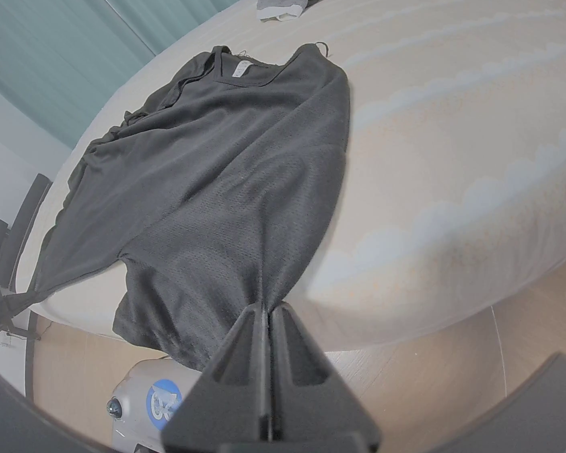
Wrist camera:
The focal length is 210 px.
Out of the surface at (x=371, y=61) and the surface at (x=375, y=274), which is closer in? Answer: The surface at (x=375, y=274) is closer to the camera.
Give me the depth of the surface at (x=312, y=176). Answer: Around 10.4 centimetres.
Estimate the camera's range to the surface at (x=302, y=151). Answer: Maybe 11.3 centimetres.
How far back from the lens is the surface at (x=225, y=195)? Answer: The camera is 12.4 centimetres from the surface at (x=225, y=195).
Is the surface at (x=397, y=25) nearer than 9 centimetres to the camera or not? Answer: nope
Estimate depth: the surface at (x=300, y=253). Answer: Around 9.9 centimetres.
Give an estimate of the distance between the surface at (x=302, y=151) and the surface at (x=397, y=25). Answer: The distance is about 20.2 centimetres.
